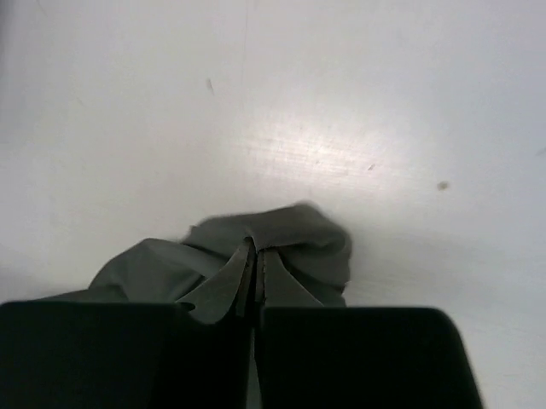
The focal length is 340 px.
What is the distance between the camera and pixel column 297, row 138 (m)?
0.264 m
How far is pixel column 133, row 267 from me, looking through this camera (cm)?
28.2 cm
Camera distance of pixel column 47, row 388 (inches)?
1.1 in
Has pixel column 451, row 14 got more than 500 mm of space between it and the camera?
No
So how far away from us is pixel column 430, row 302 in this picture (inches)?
10.0 in
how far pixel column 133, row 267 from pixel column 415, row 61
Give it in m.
0.277 m
